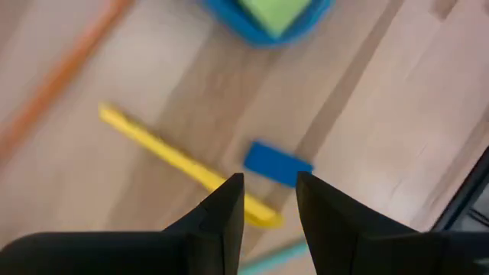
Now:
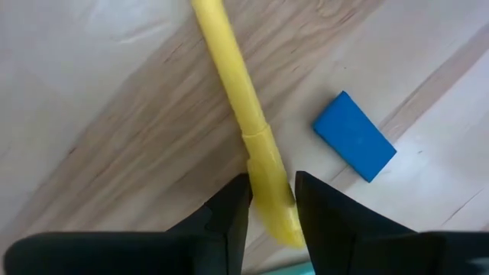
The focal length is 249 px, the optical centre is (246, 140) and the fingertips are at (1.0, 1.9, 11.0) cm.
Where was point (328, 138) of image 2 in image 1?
[256, 170]
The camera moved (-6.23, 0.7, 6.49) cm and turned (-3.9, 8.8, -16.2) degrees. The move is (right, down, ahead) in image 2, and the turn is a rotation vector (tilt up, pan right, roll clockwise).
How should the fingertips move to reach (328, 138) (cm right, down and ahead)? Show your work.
Same point in image 1: (256, 170)
Lens distortion: small
Without the rotation = (256, 170) rotated by (3.9, -8.8, 16.2) degrees = (212, 149)
Shift in x = 212 − 328 = -116 px
Pixels from centre = 212 − 246 = -34 px
Depth = (focal length × move right − pixels from centre × move ahead) ÷ shift = (249 × (-6.23) − (-34) × 6.49) ÷ (-116) = (-1551.27 − (-220.66)) ÷ (-116) = -1330.61 ÷ (-116) = 11.5 cm
Right of the camera = (x − centre x) × depth ÷ focal length = (328 − 246) × 11.5 ÷ 249 = 3.8 cm
Down from the camera = (y − centre y) × depth ÷ focal length = (138 − 140) × 11.5 ÷ 249 = -0.1 cm
From the fingertips = (right, down, depth) − fingertips = (3.8, -0.1, 11.5) − (1.0, 1.9, 11.0) = (2.8, -2.0, 0.5) cm
Between the fingers? maybe
